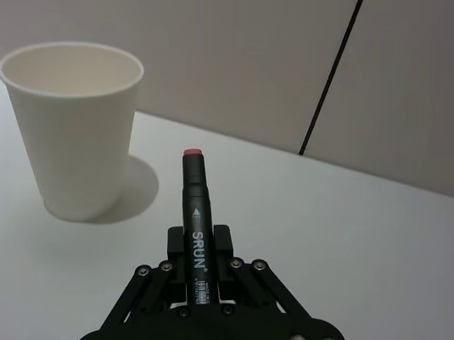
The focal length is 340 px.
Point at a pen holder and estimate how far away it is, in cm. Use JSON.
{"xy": [78, 136], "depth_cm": 21.8}
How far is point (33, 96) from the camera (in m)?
0.195
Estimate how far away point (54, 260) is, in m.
0.233
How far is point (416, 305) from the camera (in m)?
0.243
